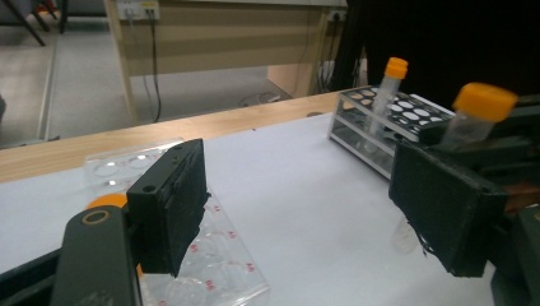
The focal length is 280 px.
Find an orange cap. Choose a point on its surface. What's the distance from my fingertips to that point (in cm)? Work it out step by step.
Where the fingertips would meet: pixel (294, 157), depth ≈ 11.2 cm
Orange cap: pixel (484, 100), depth ≈ 12.7 cm
Forward = object depth - fingertip depth = 12.7 - 11.2 = 1.5 cm
Right of the fingertips ≈ 9.0 cm
Down from the fingertips ≈ -2.6 cm
Distance = √(forward² + right² + down²) = √(1.5² + 9.0² + (-2.6)²) = 9.5 cm
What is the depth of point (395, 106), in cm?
35.4
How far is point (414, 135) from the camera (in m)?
0.298
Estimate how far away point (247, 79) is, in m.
2.362
